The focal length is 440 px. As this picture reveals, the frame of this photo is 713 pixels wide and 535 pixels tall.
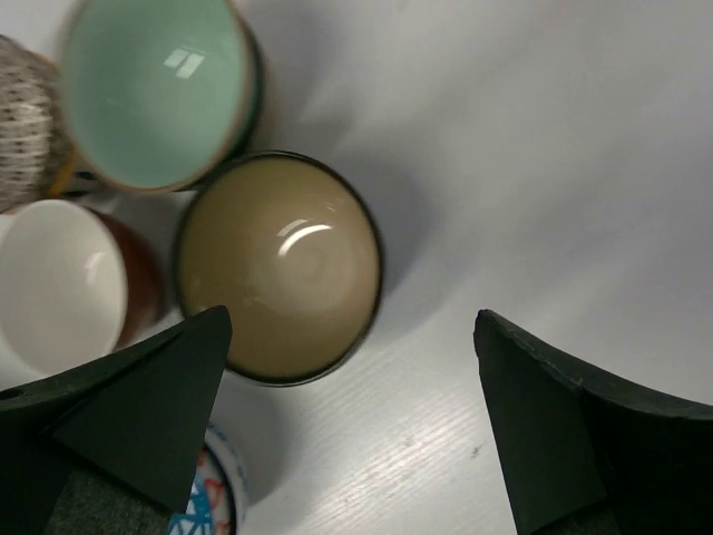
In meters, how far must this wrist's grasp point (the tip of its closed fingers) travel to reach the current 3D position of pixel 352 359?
0.144

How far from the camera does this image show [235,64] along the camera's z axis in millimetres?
238

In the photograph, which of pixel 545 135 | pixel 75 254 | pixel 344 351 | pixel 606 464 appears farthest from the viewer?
pixel 75 254

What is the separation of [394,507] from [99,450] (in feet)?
0.814

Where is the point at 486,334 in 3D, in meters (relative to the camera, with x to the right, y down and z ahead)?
(0.037, 0.021, 0.134)

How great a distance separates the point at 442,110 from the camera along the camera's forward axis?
26.4 cm

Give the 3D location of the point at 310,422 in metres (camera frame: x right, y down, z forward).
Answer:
(-0.037, 0.107, 0.297)

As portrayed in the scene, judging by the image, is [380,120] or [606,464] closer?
[606,464]

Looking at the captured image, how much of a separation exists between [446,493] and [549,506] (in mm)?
208

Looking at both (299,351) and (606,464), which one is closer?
(606,464)

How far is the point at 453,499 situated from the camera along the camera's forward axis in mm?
271

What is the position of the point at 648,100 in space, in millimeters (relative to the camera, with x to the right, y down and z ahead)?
(153, -88, 233)

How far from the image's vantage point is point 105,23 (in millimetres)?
240

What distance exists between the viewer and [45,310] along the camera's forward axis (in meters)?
0.309

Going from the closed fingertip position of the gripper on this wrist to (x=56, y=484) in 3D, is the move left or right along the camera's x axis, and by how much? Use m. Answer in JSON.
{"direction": "left", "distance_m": 0.043}

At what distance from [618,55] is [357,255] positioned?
0.608 feet

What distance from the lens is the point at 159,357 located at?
0.329 ft

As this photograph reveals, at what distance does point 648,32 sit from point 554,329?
0.168 meters

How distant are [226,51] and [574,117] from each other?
0.195m

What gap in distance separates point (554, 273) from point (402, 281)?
0.290 ft

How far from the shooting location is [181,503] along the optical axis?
0.112 metres

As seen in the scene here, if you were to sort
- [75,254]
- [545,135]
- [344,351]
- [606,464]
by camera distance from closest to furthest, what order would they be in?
[606,464]
[344,351]
[545,135]
[75,254]

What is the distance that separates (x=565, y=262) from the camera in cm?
24.8

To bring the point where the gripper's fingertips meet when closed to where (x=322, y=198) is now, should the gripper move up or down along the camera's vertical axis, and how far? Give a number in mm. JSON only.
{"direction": "up", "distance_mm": 57}

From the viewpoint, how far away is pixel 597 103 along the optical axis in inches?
9.44

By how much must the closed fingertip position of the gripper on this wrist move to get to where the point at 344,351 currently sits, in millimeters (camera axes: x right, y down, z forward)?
(-5, 26, 76)

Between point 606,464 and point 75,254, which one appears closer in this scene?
point 606,464
